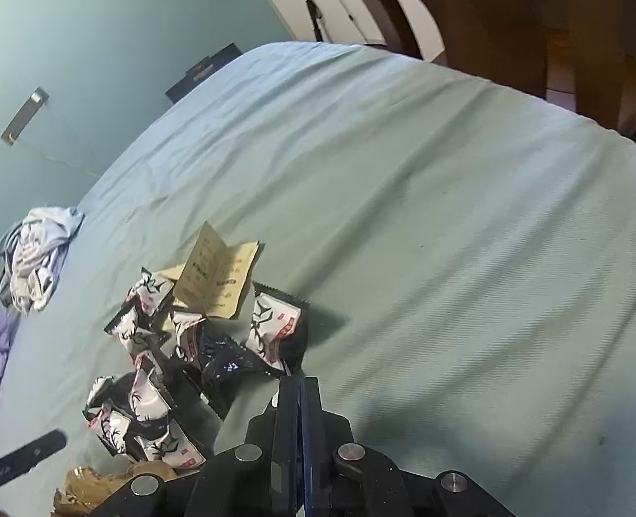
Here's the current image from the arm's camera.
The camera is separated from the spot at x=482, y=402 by 15.7 centimetres.
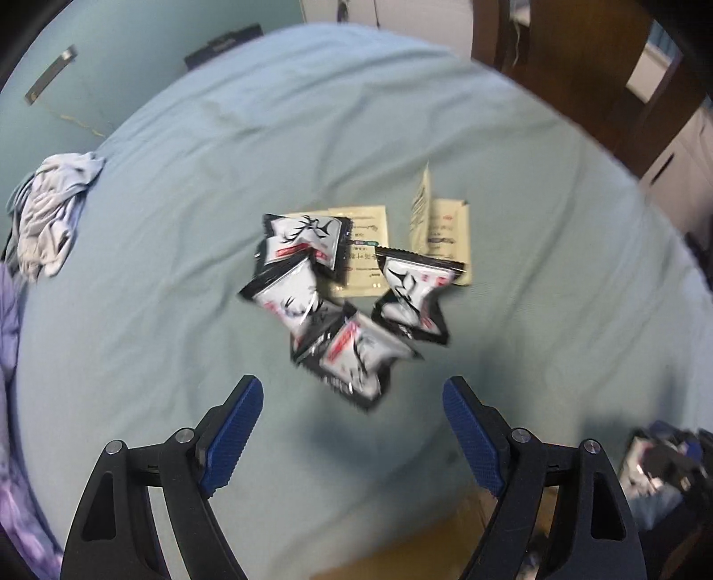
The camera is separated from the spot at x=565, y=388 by 15.5 centimetres.
